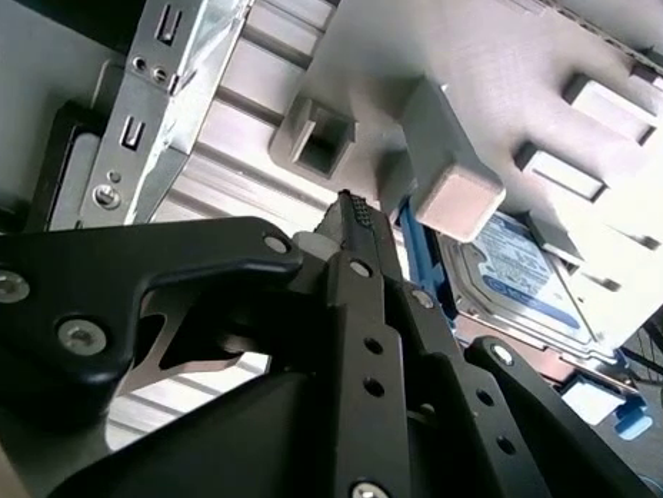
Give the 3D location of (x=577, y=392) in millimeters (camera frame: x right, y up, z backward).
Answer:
(111, -65, -255)

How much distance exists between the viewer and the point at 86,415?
71 mm

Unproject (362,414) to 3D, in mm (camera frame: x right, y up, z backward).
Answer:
(4, -23, -77)

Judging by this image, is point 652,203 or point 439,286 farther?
point 652,203

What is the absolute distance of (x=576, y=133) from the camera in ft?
1.142

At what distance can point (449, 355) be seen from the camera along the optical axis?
105 mm

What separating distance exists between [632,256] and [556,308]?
0.510 feet

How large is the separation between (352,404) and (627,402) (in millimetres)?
235

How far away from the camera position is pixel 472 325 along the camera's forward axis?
241mm

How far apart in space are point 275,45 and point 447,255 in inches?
6.37

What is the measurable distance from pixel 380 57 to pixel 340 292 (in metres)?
0.253

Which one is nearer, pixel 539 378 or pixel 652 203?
pixel 539 378

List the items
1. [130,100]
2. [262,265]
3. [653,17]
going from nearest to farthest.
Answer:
[262,265]
[130,100]
[653,17]

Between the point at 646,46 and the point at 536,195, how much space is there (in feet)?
0.334

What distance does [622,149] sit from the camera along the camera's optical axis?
352 mm

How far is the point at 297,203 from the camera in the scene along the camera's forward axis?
0.384 metres

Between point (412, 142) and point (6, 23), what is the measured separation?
19.0cm

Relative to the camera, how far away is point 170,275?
0.298 feet

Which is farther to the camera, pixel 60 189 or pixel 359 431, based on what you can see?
pixel 60 189

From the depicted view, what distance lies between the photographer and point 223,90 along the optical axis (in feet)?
1.139

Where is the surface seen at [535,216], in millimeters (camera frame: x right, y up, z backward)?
(133, 21, -375)

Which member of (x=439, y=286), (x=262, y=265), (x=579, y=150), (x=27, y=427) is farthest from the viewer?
(x=579, y=150)

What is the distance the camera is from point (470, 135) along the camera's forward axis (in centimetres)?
35.2
